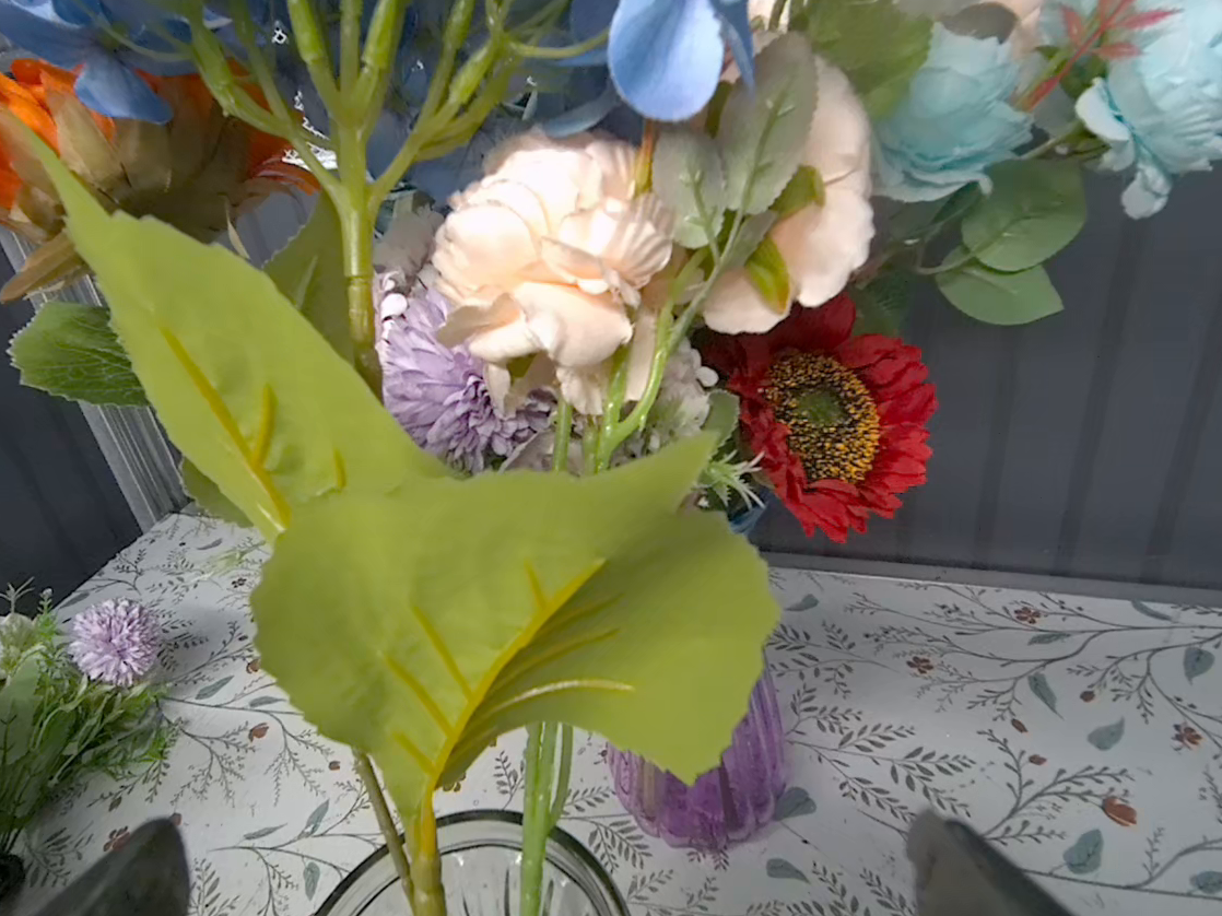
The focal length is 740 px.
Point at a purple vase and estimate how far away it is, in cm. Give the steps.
Position in the image: (706, 815)
Opposite edges: (632, 814), (783, 742)
Size in pixels = √((783 − 632)² + (814 − 742)²) = 167 px
Real size ≈ 10.1 cm
Depth = focal length × real size / size in pixels = 740 × 10.1 / 167 = 44.8 cm
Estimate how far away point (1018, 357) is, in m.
0.514
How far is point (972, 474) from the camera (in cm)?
56.7
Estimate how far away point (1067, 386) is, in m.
0.511
